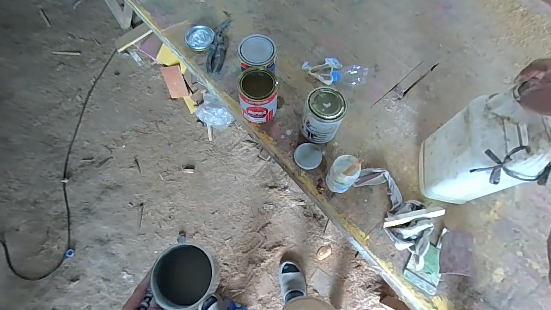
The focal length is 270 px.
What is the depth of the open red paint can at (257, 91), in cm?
76.0
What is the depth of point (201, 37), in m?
0.906
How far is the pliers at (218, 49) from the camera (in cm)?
91.0
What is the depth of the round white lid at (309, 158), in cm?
77.1
